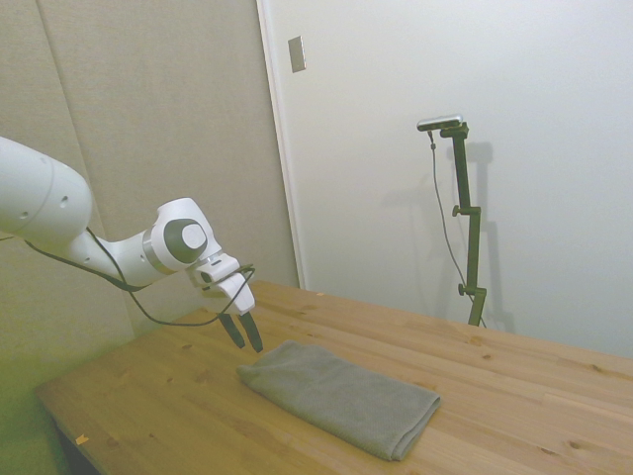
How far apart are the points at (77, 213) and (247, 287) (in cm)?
33.0
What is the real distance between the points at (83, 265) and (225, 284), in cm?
23.6
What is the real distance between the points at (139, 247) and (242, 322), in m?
0.244
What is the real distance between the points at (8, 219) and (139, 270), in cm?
25.3
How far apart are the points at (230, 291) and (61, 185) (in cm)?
33.9
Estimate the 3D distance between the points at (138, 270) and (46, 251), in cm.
15.1
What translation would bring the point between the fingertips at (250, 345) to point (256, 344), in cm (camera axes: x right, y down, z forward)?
2.0, -1.4, -4.5
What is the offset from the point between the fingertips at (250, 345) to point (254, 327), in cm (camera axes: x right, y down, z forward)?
1.6, -5.2, -4.9
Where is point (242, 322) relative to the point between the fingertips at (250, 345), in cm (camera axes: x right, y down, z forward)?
-0.5, -6.6, -6.4
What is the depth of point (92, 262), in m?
0.650
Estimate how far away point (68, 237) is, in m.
0.533
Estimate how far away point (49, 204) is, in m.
0.480
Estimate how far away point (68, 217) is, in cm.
50.5
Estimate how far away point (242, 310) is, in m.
0.748
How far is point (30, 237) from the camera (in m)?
0.502
